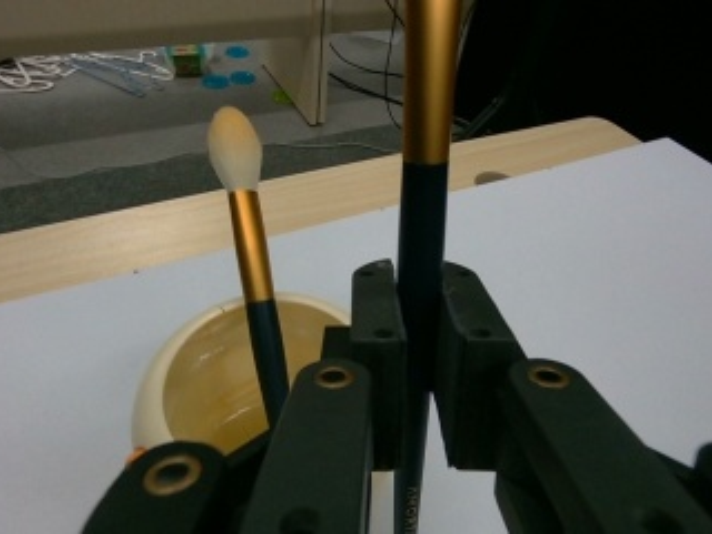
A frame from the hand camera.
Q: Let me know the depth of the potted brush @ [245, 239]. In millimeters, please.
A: 194 mm
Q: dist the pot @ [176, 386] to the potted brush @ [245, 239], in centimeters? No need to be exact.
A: 6 cm
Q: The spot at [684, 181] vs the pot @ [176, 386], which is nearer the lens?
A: the pot @ [176, 386]
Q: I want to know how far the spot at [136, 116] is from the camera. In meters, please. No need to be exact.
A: 1.75 m
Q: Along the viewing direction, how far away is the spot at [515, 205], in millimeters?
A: 448 mm
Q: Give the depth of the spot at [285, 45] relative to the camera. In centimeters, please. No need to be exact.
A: 178 cm
